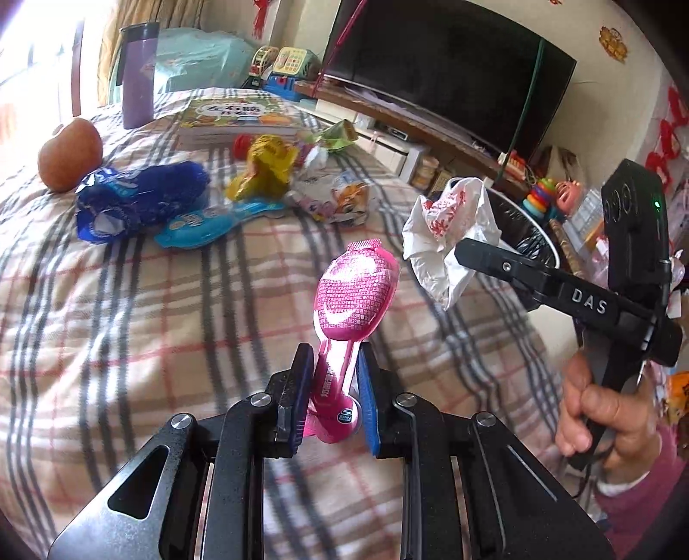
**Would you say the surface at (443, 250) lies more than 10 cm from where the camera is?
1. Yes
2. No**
1. Yes

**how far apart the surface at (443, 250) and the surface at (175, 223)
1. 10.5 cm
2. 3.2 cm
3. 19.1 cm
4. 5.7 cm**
3. 19.1 cm

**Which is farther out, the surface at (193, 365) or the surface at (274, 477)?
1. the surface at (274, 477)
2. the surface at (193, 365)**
2. the surface at (193, 365)

